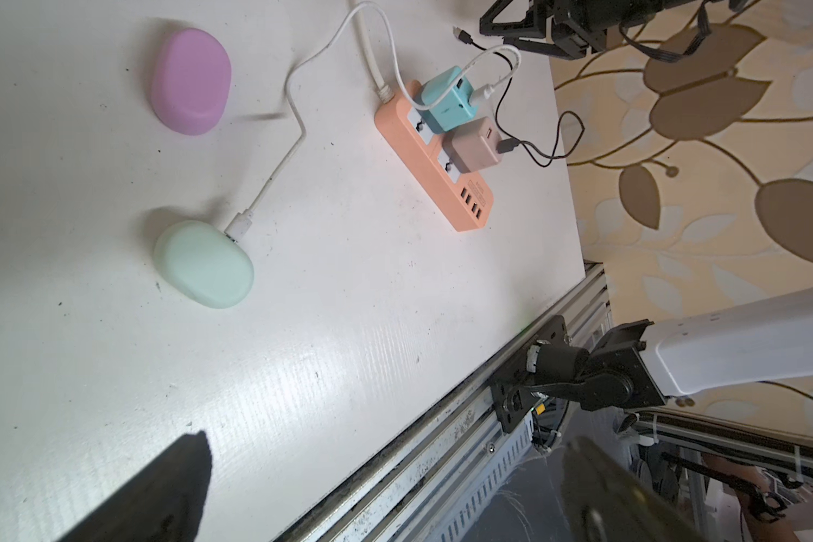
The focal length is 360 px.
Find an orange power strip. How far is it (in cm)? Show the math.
Position in the image: (461, 193)
Edge pixels: (389, 102), (485, 224)
Span in the image = sqrt((485 - 389)^2 + (224 - 102)^2) = 155 px
Physical span: about 16.0 cm
Depth = focal length * physical span / span in the image = 360 * 16.0 / 155 = 37.2 cm
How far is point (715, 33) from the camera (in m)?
0.517
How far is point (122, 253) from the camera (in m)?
0.212
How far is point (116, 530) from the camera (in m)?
0.065
